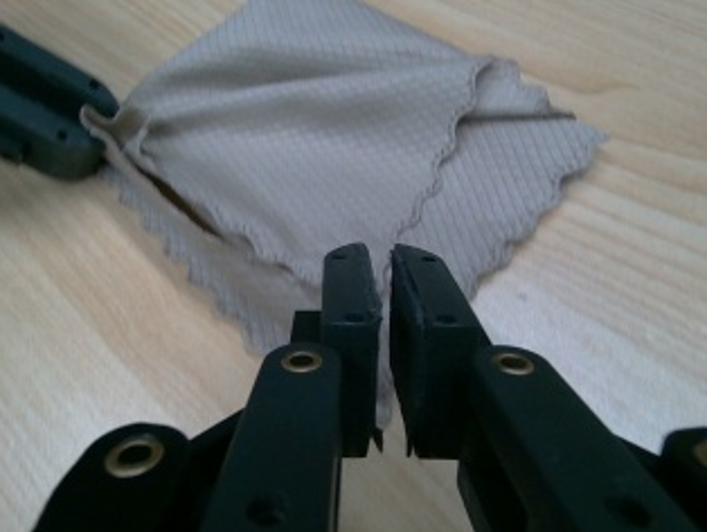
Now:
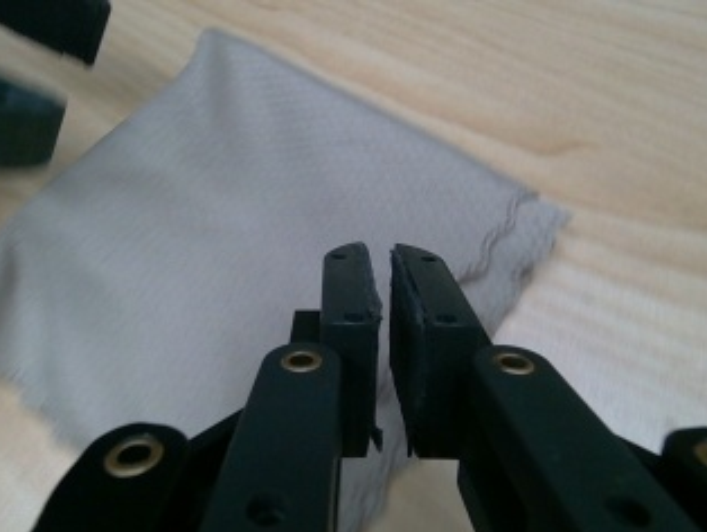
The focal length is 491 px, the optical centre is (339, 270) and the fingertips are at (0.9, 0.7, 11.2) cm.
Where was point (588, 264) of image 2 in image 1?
[619, 189]
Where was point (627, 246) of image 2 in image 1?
[658, 175]
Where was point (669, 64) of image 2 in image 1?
out of view
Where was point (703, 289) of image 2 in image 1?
out of view
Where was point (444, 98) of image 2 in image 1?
[492, 41]
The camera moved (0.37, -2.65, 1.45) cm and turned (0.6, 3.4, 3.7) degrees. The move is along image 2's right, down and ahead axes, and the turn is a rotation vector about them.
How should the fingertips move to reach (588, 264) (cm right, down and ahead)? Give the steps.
Same point in image 1: (619, 189)
Lens distortion: small
Without the rotation = (619, 189) rotated by (-0.6, -3.4, -3.7) degrees = (576, 180)
Shift in y = 180 − 264 = -84 px
Pixels from centre = 180 − 270 = -90 px
Depth = (focal length × move down − pixels from centre × move ahead) ÷ shift = (491 × (-2.65) − (-90) × 1.45) ÷ (-84) = (-1301.15 − (-130.5)) ÷ (-84) = -1170.65 ÷ (-84) = 13.9 cm
Right of the camera = (x − centre x) × depth ÷ focal length = (588 − 339) × 13.9 ÷ 491 = 7.0 cm
Down from the camera = (y − centre y) × depth ÷ focal length = (264 − 270) × 13.9 ÷ 491 = -0.2 cm
From the fingertips = (right, down, depth) − fingertips = (7.0, -0.2, 13.9) − (0.9, 0.7, 11.2) = (6.1, -0.9, 2.7) cm
Would closing now pinch that exact spot? no
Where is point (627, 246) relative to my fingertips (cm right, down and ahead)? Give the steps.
Same point in image 1: (658, 175)
Lens distortion: small
Without the rotation = (658, 175) rotated by (-0.6, -3.4, -3.7) degrees = (611, 165)
Shift in y = 165 − 246 = -81 px
Pixels from centre = 165 − 270 = -105 px
Depth = (focal length × move down − pixels from centre × move ahead) ÷ shift = (491 × (-2.65) − (-105) × 1.45) ÷ (-81) = (-1301.15 − (-152.25)) ÷ (-81) = -1148.9 ÷ (-81) = 14.2 cm
Right of the camera = (x − centre x) × depth ÷ focal length = (627 − 339) × 14.2 ÷ 491 = 8.3 cm
Down from the camera = (y − centre y) × depth ÷ focal length = (246 − 270) × 14.2 ÷ 491 = -0.7 cm
From the fingertips = (right, down, depth) − fingertips = (8.3, -0.7, 14.2) − (0.9, 0.7, 11.2) = (7.4, -1.4, 3.0) cm
Would closing now pinch that exact spot? no
